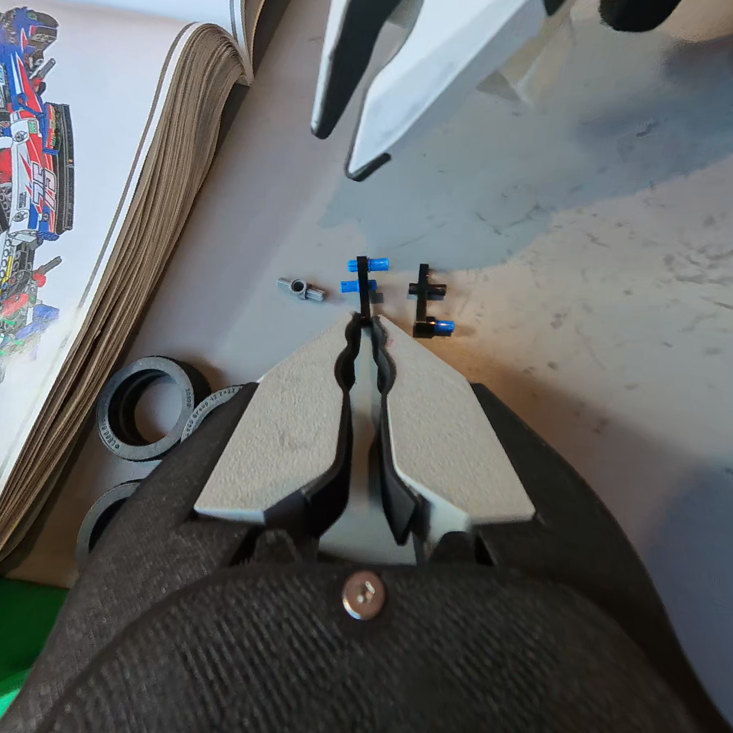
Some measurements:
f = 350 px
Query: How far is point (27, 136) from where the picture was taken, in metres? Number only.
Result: 0.155
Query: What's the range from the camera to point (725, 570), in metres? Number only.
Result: 0.125
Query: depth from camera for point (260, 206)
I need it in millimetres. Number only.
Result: 171
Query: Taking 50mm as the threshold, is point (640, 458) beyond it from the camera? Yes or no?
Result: Yes.
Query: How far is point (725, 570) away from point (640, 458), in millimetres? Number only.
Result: 43
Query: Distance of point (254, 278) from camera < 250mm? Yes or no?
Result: Yes.
